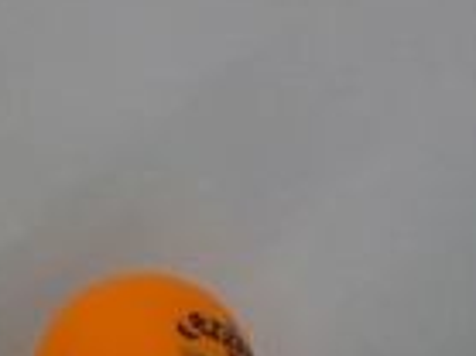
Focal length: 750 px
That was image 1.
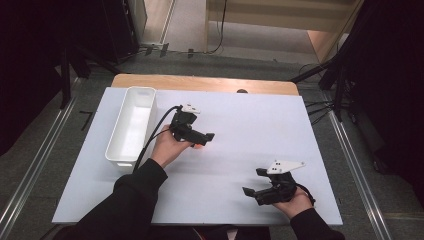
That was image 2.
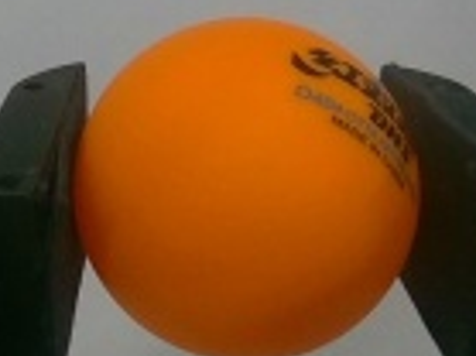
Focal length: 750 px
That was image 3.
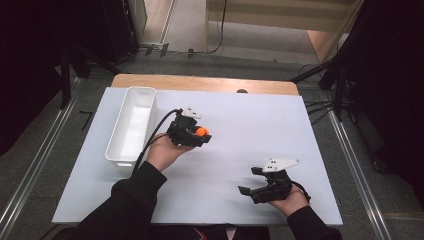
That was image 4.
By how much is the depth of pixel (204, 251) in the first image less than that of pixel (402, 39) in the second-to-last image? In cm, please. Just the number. 6.2
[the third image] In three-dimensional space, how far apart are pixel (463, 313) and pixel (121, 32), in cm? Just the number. 14.9
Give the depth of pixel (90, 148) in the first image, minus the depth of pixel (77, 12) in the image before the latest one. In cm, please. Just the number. -3.6
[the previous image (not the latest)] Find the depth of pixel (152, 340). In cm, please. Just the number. 18.0
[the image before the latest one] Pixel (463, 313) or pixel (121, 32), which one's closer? pixel (463, 313)
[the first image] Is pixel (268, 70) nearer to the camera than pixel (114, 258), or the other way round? pixel (114, 258)
